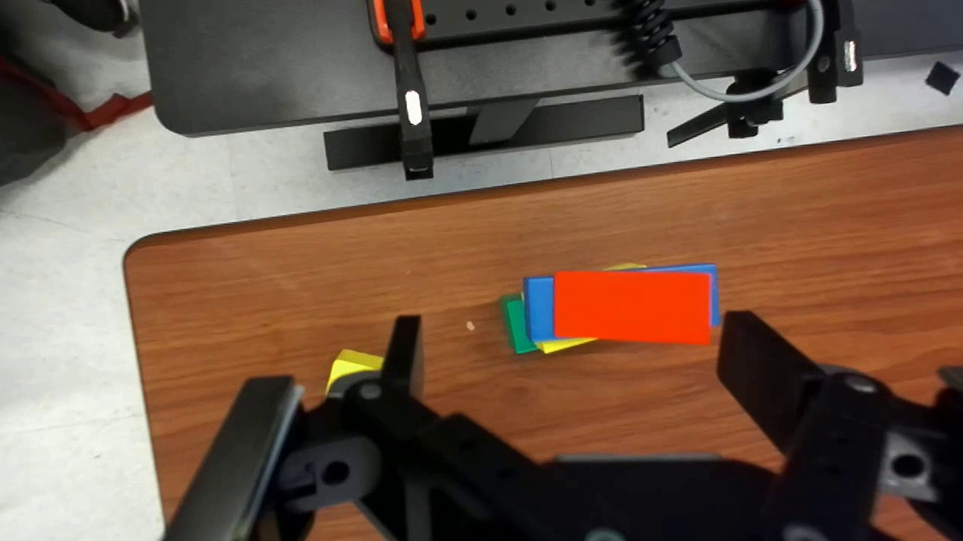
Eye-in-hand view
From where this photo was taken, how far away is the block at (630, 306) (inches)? 9.6 in
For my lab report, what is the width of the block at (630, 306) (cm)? 3.0 cm
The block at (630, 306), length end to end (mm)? 66 mm
